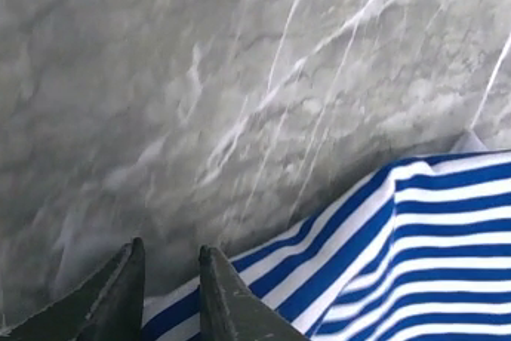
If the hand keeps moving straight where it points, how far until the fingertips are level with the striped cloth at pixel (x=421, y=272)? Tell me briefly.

Approximately 0.030 m.

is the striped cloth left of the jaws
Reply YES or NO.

NO

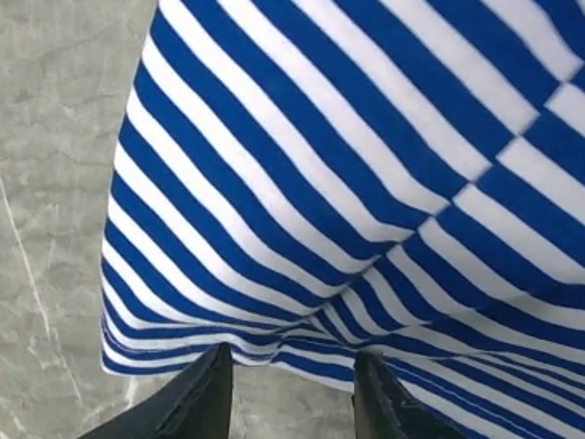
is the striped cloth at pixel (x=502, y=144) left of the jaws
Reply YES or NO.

NO

